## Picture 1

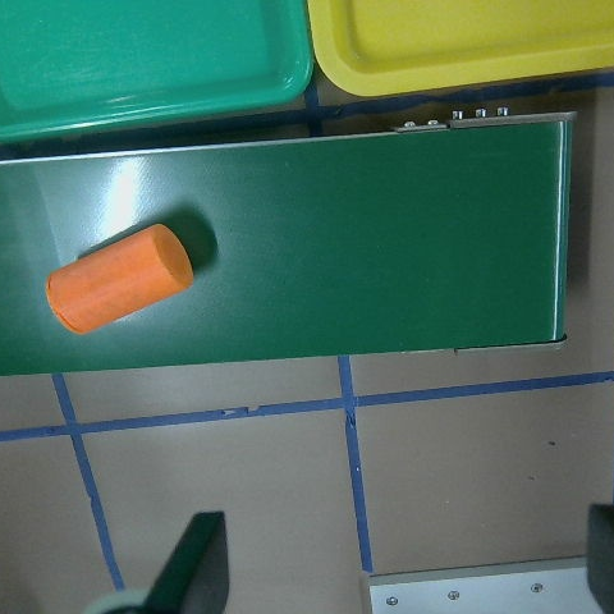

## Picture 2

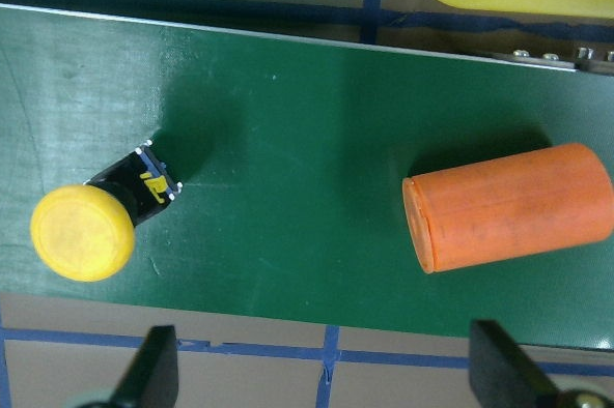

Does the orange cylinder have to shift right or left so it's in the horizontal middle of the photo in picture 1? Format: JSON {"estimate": "right"}
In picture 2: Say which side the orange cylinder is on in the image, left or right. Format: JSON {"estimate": "right"}
